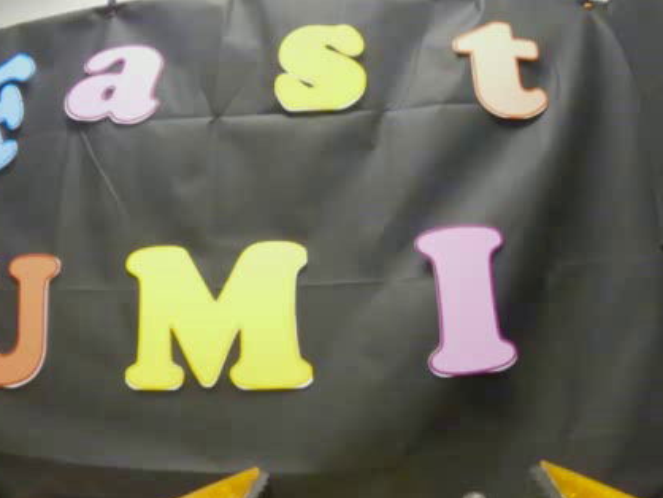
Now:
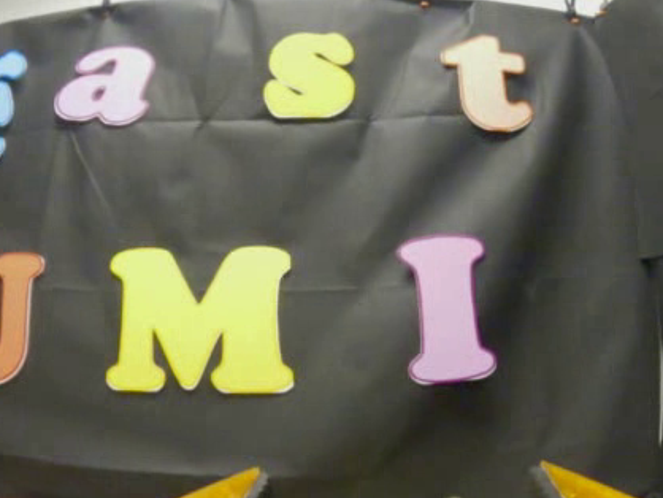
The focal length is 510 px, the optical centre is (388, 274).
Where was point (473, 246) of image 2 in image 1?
[491, 236]
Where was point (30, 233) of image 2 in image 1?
[45, 235]
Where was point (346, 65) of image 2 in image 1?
[357, 56]
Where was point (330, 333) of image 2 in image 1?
[349, 327]
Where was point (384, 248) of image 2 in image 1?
[401, 239]
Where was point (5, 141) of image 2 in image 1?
[17, 144]
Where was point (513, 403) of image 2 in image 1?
[535, 395]
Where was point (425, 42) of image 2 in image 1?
[437, 30]
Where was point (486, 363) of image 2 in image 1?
[506, 355]
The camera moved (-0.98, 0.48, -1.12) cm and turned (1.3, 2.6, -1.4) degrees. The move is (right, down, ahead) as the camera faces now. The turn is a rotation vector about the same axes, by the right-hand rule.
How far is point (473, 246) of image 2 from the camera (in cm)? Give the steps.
In image 1: (491, 236)
Lens distortion: small
Corrected for the turn = (491, 236) rotated by (-1.3, -2.6, 1.4) degrees = (468, 250)
Disparity in x = 468 - 473 = -5 px, too small to triangulate
Depth by eye ≈ 100.2 cm
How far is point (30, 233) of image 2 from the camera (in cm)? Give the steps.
In image 1: (45, 235)
Lens distortion: too large to triangulate
Depth by eye ≈ 87.0 cm
